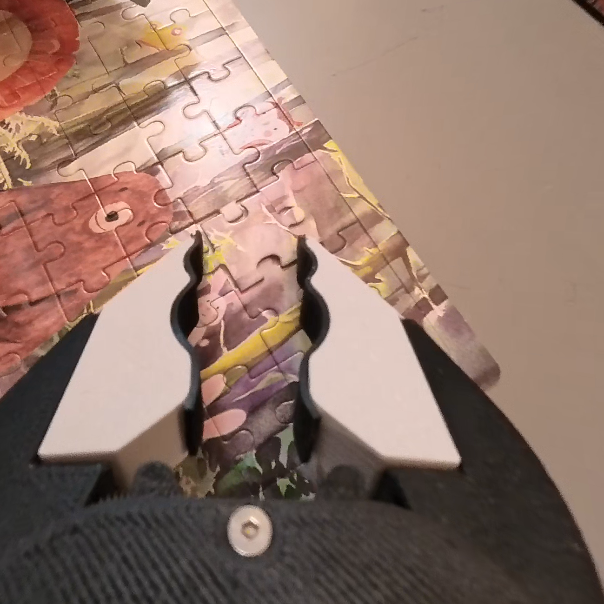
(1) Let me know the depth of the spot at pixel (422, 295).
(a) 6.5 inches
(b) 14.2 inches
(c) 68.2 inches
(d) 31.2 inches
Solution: (a)
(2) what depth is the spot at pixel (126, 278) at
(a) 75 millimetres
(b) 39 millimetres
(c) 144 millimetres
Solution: (c)
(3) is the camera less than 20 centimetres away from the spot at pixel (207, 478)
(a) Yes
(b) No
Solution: (a)
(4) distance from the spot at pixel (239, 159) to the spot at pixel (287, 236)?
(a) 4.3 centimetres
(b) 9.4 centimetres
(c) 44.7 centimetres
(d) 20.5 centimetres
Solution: (a)
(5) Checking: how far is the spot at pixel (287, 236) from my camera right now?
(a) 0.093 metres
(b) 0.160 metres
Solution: (b)
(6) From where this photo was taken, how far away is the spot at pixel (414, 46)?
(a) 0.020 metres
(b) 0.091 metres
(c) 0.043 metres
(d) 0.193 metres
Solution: (d)
